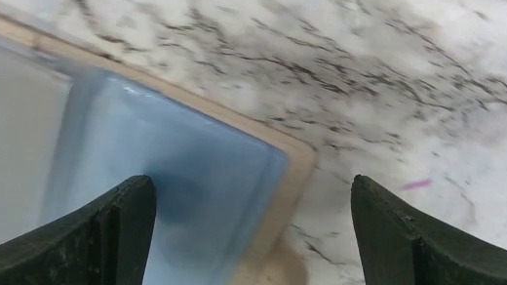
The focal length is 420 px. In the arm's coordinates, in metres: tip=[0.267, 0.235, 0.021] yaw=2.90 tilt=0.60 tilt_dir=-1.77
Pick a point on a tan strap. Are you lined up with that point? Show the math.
Tan strap: at (284, 284)
Spot straight below the gripper: (252, 177)
Error right in the image ≈ 0.012 m
Error up in the image ≈ -0.049 m
Image right, in the arm's axes = (cos(yaw), sin(yaw)) = (cos(2.90), sin(2.90)) = (-0.971, 0.239)
Image up, in the arm's axes = (-sin(yaw), cos(yaw)) = (-0.239, -0.971)
Move = error right * image right + error up * image up = 0.012 * (-0.971, 0.239) + (-0.049) * (-0.239, -0.971) = (0.000, 0.050) m
New position = tip + move = (0.267, 0.235) + (0.000, 0.050) = (0.267, 0.285) m
Length of the move = sqrt(0.000^2 + 0.050^2) = 0.050 m
Lined up (within 0.02 m)? 0.050 >= 0.02, so no
